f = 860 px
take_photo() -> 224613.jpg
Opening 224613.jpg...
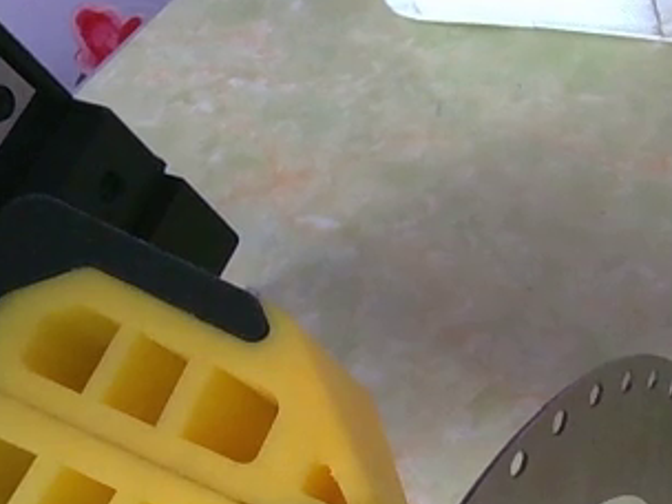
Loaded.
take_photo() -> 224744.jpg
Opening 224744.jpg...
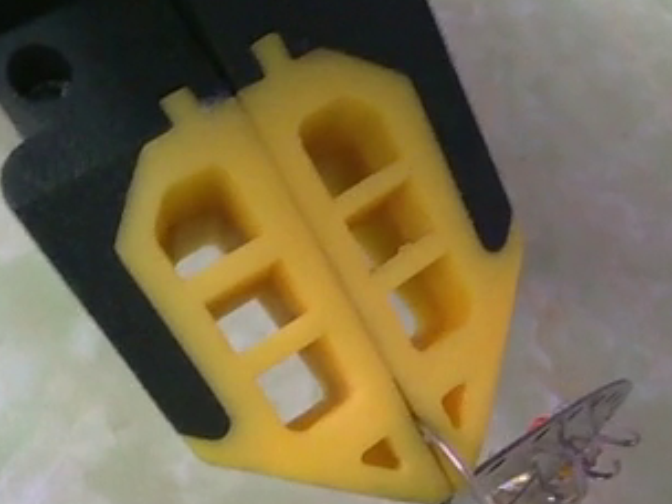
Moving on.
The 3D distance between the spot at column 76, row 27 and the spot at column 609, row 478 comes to 254 mm.
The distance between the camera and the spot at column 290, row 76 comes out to 100 mm.
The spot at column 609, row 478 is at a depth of 292 mm.
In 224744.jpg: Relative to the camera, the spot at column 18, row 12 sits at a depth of 98 mm.
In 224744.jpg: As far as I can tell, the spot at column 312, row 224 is 103 mm from the camera.
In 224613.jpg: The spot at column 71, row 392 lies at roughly 114 mm from the camera.
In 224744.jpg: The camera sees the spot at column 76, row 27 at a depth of 97 mm.
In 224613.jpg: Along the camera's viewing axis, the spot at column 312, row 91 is 530 mm out.
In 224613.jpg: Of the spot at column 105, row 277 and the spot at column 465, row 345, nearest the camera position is the spot at column 105, row 277.
